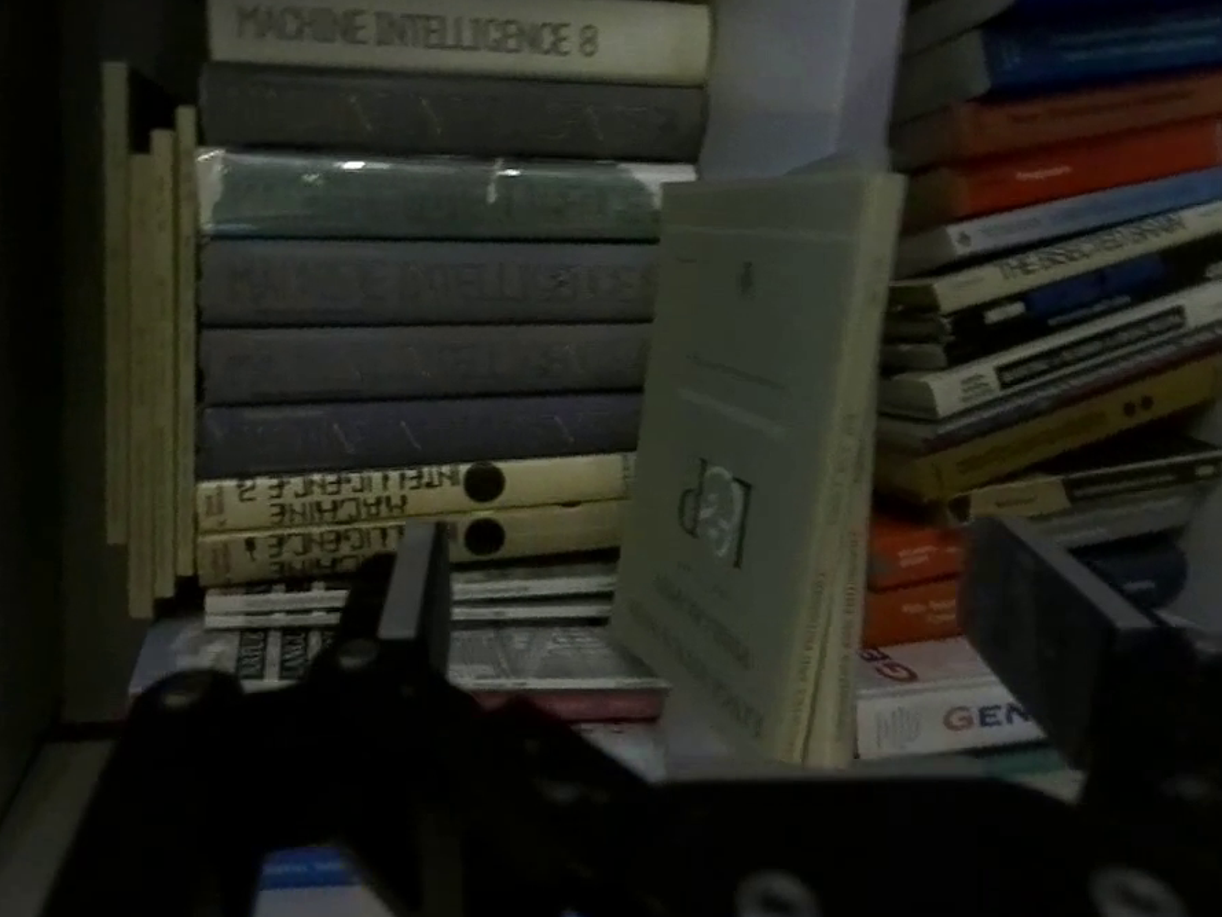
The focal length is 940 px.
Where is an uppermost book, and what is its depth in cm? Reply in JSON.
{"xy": [283, 18], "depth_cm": 45.0}
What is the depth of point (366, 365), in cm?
49.0
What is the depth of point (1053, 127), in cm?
55.3
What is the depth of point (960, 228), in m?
0.554
